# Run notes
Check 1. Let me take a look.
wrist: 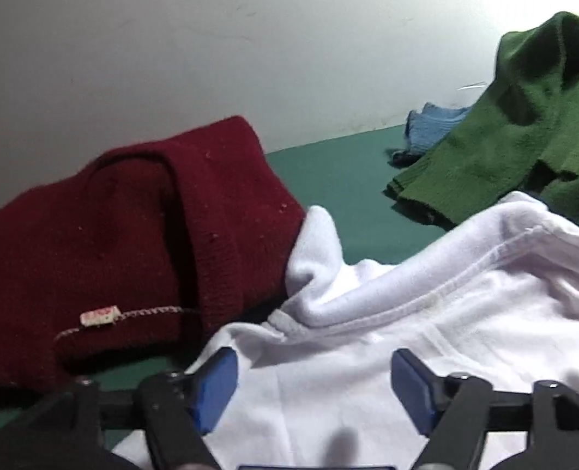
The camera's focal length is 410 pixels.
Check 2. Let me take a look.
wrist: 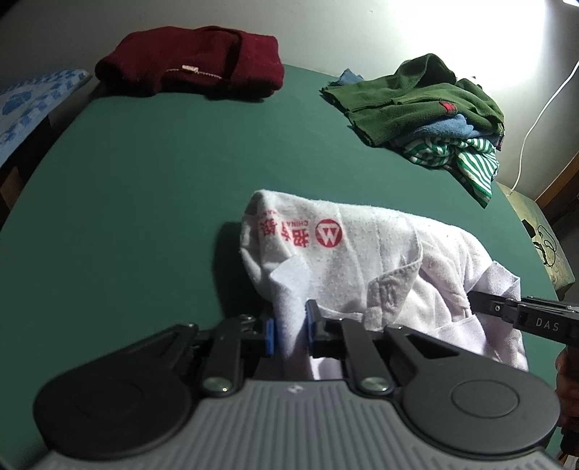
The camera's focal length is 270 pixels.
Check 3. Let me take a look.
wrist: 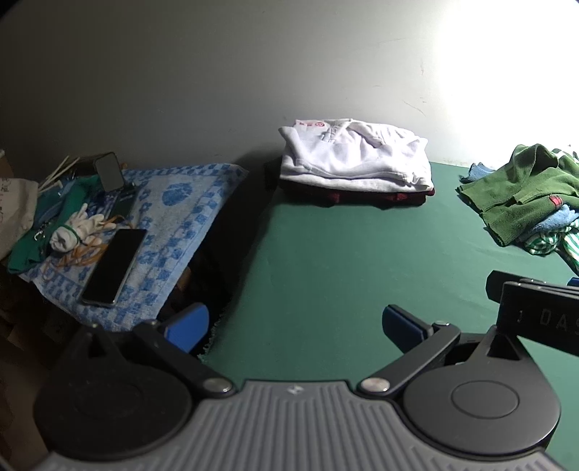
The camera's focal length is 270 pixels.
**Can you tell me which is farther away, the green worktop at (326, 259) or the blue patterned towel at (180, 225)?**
blue patterned towel

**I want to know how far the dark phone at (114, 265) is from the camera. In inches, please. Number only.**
14.8

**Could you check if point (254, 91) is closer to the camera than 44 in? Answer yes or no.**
yes

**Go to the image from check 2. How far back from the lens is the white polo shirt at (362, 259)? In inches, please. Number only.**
6.6

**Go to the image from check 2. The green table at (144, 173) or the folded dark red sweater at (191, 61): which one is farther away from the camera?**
folded dark red sweater

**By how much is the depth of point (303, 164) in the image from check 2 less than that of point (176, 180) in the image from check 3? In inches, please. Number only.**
10.8

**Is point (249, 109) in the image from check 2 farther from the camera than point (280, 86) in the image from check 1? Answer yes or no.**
no

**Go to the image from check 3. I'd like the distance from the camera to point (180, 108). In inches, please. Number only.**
22.7

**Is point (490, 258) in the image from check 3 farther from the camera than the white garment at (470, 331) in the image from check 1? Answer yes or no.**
yes

